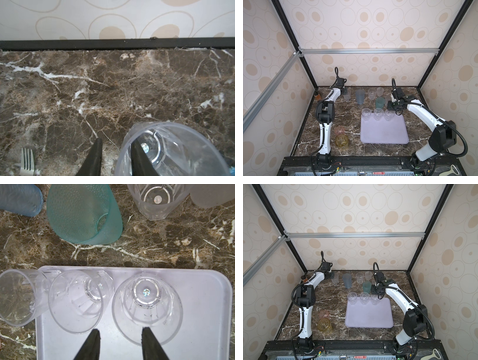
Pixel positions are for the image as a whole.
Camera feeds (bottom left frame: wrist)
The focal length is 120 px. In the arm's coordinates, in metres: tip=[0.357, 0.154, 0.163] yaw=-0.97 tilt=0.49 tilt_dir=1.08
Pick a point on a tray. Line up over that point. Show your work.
Tray: pixel (193, 308)
Going straight down, the gripper lands at: (138, 290)
Offset right in the picture: about 0.096 m
Offset up in the picture: about -0.026 m
Picture right, in the arm's axes = (cos(yaw), sin(yaw)) = (cos(-0.97), sin(-0.97)) = (0.565, -0.825)
Picture up, in the arm's axes = (-sin(yaw), cos(yaw)) = (0.825, 0.565)
Move = offset right * picture right + offset up * picture up = 0.096 * (0.565, -0.825) + (-0.026) * (0.825, 0.565) = (0.033, -0.094) m
Goal = tip + move = (0.357, 0.154) + (0.033, -0.094) = (0.390, 0.060) m
Distance to move = sqrt(0.033^2 + (-0.094)^2) = 0.100 m
Lined up already (within 0.02 m)? 0.100 >= 0.02, so no
